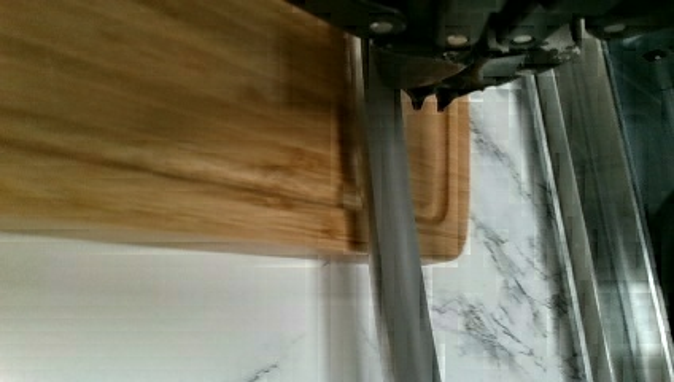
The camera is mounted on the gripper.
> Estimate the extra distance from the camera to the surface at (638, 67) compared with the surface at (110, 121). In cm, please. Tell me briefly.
Around 24.4 centimeters deeper.
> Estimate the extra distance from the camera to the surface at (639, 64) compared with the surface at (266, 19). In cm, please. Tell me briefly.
Around 20.5 centimeters deeper.
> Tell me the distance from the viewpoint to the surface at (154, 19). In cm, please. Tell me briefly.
Estimated at 13.7 centimeters.
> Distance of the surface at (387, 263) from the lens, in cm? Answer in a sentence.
It's about 14.7 centimeters away.
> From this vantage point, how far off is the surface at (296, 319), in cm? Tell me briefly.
About 16.7 centimeters.
